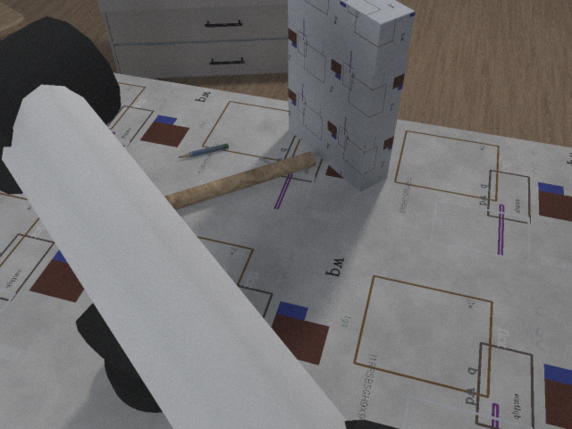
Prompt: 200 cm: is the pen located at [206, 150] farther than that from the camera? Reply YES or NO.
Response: NO

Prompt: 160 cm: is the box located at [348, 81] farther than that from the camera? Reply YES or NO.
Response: NO

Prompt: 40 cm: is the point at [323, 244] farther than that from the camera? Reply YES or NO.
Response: YES

